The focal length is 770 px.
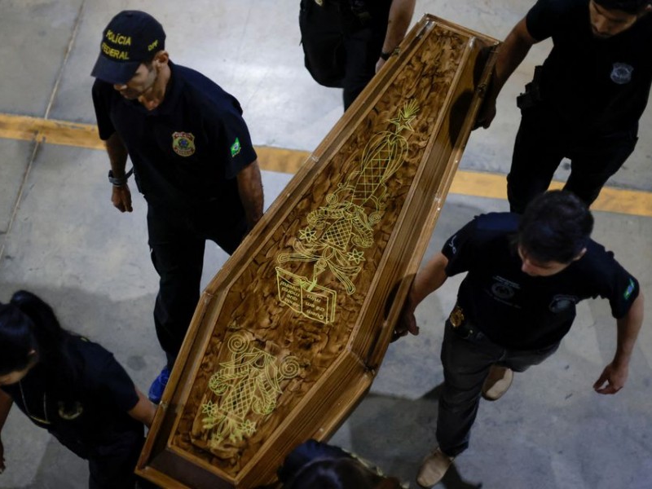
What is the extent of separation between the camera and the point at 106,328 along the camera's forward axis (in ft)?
12.2

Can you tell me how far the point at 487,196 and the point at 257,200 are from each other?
5.33 ft

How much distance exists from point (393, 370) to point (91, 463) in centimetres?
145

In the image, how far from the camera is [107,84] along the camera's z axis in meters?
2.74

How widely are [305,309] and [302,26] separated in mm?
1432

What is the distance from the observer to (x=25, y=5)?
16.0 feet

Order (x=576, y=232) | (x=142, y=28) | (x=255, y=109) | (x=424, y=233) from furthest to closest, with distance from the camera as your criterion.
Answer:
(x=255, y=109) > (x=424, y=233) > (x=142, y=28) > (x=576, y=232)

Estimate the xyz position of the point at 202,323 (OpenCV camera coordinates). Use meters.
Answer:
(-0.45, 0.28, 2.78)

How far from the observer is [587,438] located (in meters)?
3.40

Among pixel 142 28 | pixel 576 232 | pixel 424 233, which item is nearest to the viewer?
pixel 576 232

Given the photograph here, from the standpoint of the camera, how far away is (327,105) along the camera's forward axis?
14.6 feet

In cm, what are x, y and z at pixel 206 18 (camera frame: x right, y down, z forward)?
(-75, -141, 479)

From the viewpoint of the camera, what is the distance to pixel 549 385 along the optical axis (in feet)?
11.6

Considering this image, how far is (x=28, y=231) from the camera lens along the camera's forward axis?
4002 millimetres

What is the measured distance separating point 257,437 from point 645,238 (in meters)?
2.43

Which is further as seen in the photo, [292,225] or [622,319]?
[292,225]

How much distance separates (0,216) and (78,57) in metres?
1.17

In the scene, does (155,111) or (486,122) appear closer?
(155,111)

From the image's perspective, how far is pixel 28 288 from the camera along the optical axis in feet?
12.6

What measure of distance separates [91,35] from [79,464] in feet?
8.72

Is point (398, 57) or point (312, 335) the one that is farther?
point (398, 57)

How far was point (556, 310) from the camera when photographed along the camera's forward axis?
2.46 metres

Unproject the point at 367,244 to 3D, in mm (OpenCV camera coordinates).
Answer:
(164, 2, 2982)
